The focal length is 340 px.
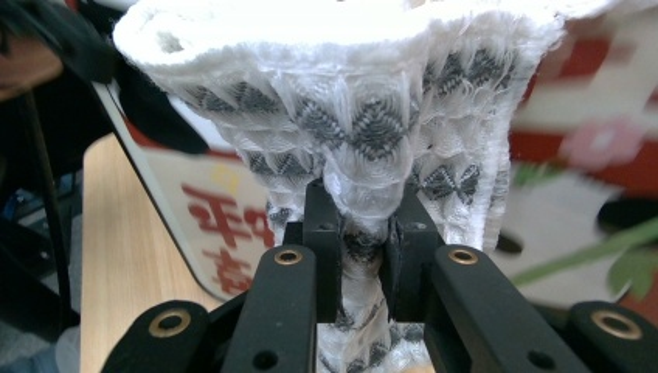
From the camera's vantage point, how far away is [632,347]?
51mm

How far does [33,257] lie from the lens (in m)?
1.164

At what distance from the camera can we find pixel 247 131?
8.3 centimetres

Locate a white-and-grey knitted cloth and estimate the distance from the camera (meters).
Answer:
(363, 117), 0.068 meters

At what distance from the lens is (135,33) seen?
0.239 ft

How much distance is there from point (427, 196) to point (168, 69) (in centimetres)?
7.1

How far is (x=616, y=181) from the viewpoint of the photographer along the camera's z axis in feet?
0.392

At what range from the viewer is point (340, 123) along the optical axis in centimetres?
7.0

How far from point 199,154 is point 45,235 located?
1.427 meters

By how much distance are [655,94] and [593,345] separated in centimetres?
9.1

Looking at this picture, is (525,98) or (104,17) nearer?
(525,98)

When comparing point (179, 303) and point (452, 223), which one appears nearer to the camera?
point (179, 303)

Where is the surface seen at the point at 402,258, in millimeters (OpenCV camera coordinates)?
(17, 16, 76)

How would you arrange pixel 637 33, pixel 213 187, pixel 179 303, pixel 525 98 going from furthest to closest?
1. pixel 213 187
2. pixel 525 98
3. pixel 637 33
4. pixel 179 303

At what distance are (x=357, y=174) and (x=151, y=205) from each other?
14.64 inches

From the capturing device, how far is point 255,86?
0.239 ft

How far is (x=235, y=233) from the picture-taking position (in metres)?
0.220

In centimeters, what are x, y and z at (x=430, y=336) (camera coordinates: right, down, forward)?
(2.3, 3.3, 7.4)
